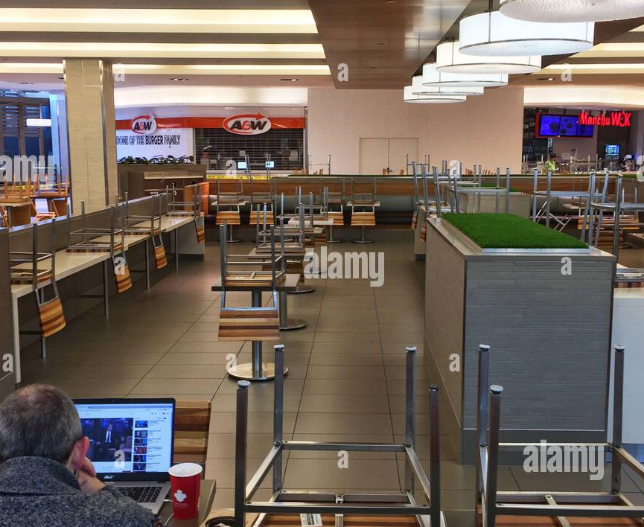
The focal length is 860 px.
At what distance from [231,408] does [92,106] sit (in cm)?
906

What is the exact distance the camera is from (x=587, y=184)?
15.3m

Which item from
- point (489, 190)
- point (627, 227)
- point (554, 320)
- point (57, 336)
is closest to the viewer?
point (554, 320)

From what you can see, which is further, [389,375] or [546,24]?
[389,375]

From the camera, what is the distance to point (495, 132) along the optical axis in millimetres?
19948

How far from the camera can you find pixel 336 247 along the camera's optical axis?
1398cm

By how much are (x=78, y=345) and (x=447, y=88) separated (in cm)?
507

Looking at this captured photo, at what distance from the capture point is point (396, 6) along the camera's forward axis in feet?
23.7

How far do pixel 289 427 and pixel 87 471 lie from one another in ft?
10.0

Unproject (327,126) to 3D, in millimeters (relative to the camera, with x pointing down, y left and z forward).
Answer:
(-3166, -142, 19991)

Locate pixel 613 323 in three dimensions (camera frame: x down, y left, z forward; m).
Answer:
(0.30, -1.44, 4.19)

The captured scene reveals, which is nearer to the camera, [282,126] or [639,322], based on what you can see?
[639,322]

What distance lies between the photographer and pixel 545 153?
26164 millimetres

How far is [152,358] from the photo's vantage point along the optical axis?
666cm

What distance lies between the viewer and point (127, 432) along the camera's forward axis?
7.95 ft

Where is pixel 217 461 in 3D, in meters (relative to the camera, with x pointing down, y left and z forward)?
(1.00, 0.53, 4.33)

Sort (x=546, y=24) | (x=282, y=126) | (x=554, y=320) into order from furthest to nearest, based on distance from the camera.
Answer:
(x=282, y=126)
(x=546, y=24)
(x=554, y=320)

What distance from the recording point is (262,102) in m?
22.0

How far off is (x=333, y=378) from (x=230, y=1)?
417 centimetres

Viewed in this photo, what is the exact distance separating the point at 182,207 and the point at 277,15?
5263 mm

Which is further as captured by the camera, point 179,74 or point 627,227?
point 179,74

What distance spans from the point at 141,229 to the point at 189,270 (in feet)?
5.86

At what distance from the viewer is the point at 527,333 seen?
4156 mm
